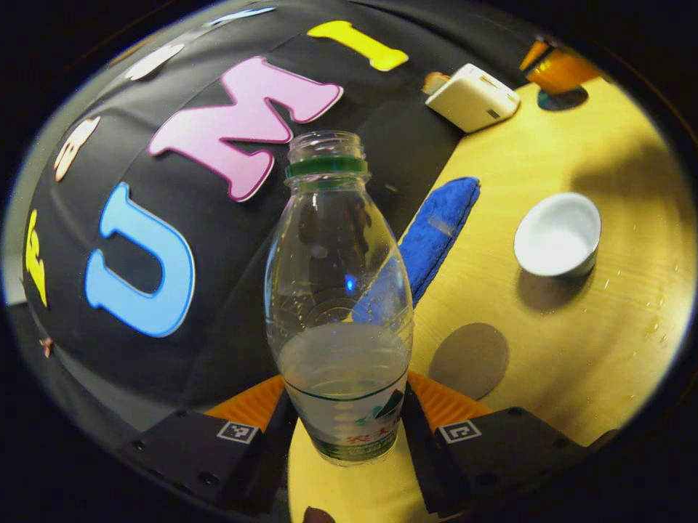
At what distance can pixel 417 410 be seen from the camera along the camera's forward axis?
8.7cm

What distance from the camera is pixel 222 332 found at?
0.46 m

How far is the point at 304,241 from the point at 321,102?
1.655ft

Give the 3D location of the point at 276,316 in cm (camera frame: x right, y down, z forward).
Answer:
(-2.7, 2.3, 8.3)

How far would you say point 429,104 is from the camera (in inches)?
18.59

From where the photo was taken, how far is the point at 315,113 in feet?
1.33

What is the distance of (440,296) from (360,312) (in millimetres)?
248

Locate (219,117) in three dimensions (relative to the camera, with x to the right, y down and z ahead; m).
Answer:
(-0.270, -0.347, 0.346)

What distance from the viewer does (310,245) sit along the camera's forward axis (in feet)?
0.26

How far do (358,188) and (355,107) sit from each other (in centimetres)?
51.0

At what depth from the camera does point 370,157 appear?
47.1 centimetres

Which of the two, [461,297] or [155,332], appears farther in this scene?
[155,332]

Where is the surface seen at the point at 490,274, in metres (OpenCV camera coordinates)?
(0.164, 0.016, 0.237)

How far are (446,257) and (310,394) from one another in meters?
0.32

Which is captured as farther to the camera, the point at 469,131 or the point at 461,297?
the point at 469,131

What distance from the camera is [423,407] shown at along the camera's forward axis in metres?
0.09

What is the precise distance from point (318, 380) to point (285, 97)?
1.835ft

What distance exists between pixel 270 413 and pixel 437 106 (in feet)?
2.39

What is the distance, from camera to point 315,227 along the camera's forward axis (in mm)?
79

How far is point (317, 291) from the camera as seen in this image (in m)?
0.08

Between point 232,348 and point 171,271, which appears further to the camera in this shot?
point 232,348

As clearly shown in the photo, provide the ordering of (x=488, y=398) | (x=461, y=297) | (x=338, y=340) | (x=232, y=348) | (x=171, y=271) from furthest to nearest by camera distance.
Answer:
(x=232, y=348), (x=171, y=271), (x=461, y=297), (x=488, y=398), (x=338, y=340)

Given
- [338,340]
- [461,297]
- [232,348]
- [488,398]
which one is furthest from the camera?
[232,348]
